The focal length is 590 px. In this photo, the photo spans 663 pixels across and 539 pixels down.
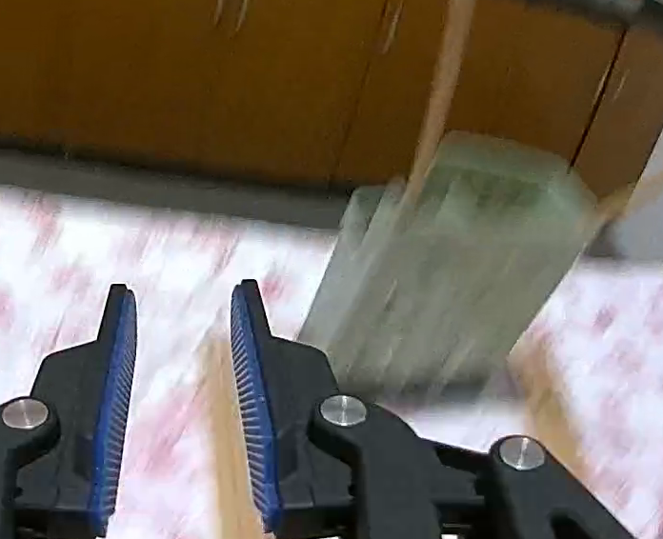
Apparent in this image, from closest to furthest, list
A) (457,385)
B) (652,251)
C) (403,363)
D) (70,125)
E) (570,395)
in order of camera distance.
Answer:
(403,363) < (457,385) < (570,395) < (70,125) < (652,251)

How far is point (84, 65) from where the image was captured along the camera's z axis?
1294 mm

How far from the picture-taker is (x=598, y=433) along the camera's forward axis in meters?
0.39

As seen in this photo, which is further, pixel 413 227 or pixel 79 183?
pixel 79 183

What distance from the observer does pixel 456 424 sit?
365 mm

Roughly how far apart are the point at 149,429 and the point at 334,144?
1.39 meters

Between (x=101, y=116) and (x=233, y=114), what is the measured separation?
0.35 meters

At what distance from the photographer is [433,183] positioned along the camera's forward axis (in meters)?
0.33

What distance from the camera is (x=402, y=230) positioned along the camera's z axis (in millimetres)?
262

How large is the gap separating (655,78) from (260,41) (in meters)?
1.33

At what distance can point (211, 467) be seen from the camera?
288 mm

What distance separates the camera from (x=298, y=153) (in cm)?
159.7

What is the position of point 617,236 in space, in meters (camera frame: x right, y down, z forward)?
(1.111, -0.071, 2.077)

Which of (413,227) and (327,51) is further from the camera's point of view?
(327,51)

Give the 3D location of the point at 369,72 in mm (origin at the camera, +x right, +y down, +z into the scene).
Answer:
(110, -503, 1478)

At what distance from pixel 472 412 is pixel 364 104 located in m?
1.28

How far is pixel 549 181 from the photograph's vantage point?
337mm
